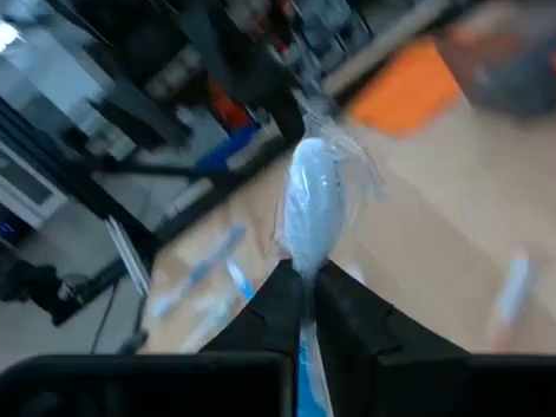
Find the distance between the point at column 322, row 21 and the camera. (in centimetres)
Somewhere near 201.7 cm.

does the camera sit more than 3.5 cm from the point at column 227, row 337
Yep.

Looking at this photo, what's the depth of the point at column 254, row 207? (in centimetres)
It's 62.1 cm away.

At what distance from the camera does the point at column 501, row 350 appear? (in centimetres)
24.8 cm or so.

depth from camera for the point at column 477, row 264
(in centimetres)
I'd say 30.3 cm.

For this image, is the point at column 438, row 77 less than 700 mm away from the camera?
Yep.

